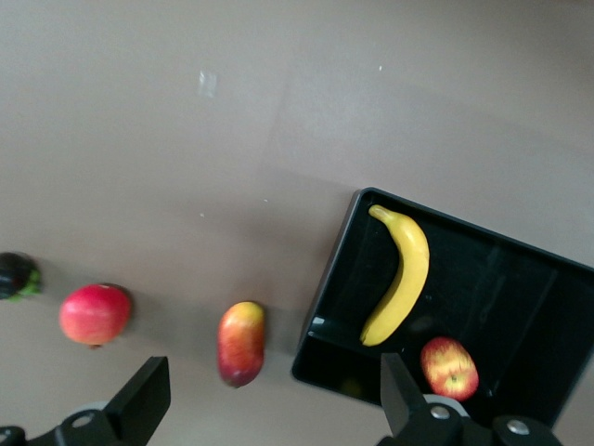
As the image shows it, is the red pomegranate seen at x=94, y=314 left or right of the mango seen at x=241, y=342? Left
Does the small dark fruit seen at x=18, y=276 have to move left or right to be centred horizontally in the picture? Right
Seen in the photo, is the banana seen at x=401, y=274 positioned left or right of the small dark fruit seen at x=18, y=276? Right
